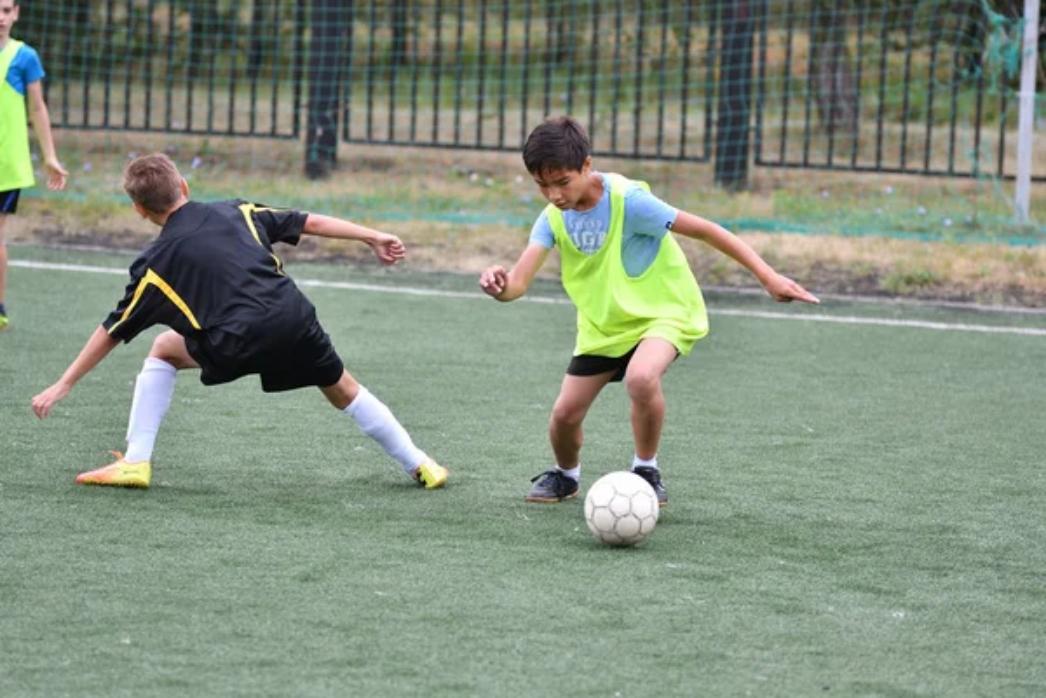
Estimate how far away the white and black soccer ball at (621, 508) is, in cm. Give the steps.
Endpoints: (583, 508), (659, 508)
Actual span ≈ 21.0 cm
Apparent span = 659 − 583 = 76 px
Focal length ≈ 3410 px
Distance from the camera = focal length × actual span ÷ apparent span = 3410 × 21.0 ÷ 76 = 942.2 cm
